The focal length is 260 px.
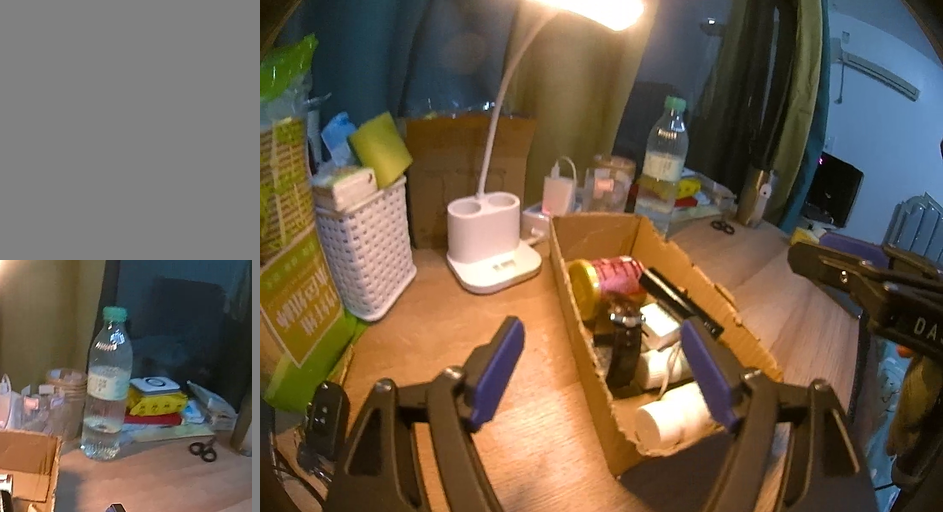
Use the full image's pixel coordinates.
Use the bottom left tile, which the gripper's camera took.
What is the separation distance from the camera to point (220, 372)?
1022 millimetres

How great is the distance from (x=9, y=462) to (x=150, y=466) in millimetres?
226

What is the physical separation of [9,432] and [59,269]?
30.9 centimetres

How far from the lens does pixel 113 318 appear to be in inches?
13.71

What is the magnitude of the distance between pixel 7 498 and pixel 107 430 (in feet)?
0.672

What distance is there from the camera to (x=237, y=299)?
96.2 centimetres

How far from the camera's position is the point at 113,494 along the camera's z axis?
1.106 feet

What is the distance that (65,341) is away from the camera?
1.659 ft

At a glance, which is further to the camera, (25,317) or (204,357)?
(204,357)

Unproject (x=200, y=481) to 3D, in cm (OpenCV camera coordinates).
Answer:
(13.1, 14.9, 40.4)

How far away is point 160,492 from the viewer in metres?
0.360

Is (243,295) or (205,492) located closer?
(205,492)

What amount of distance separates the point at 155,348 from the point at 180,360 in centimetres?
12.4

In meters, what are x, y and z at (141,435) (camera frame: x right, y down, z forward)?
(0.032, 0.094, 0.503)

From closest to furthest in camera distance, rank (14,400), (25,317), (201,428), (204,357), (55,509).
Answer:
(55,509) → (14,400) → (25,317) → (201,428) → (204,357)

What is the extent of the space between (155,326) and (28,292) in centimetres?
38.7

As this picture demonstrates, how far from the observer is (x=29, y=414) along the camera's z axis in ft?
1.131

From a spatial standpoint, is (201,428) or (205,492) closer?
(205,492)

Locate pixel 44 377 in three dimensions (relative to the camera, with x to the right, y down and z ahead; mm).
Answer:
(-161, -18, 505)

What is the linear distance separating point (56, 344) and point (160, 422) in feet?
0.840

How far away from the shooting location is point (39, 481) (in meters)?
0.316

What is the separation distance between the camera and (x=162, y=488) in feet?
1.215

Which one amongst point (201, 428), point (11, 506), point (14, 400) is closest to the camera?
point (11, 506)
